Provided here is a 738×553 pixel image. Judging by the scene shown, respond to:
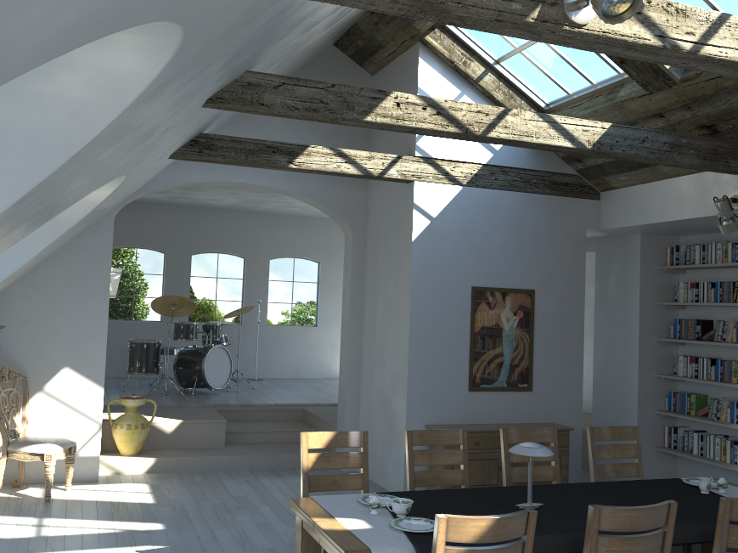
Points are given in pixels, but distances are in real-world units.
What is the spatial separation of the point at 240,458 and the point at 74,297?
8.15 ft

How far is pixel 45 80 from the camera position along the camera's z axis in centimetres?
285

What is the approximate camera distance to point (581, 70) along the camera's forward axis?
700 cm

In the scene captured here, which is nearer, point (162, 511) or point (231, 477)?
point (162, 511)

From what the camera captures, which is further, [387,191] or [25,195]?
[387,191]

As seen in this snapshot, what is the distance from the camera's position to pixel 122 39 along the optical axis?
2615 millimetres

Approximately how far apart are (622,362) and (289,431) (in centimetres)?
398

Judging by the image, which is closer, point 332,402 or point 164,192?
point 332,402

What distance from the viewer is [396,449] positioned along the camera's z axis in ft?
24.6

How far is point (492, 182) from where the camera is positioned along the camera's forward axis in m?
7.74

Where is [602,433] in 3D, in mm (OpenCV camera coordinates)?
(1768, 1189, 5776)

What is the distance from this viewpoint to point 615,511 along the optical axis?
3.35m

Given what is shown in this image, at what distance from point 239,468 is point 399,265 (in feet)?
9.42

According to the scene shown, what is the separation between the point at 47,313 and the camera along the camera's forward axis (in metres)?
7.33

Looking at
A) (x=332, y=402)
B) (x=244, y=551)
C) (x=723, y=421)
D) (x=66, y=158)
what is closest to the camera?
(x=66, y=158)

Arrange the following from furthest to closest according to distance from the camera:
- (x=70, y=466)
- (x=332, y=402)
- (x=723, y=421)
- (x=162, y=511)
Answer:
(x=332, y=402), (x=723, y=421), (x=70, y=466), (x=162, y=511)

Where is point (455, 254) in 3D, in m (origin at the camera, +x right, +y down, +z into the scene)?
(0.86, -0.22, 7.55)

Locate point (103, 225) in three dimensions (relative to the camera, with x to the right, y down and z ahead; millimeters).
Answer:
(-2688, -515, 7542)

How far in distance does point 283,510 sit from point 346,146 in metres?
4.01

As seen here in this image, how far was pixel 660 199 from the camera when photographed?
737 cm

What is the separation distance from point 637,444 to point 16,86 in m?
4.95

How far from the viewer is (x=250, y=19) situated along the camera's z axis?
318cm

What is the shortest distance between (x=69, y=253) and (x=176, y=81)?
4694mm
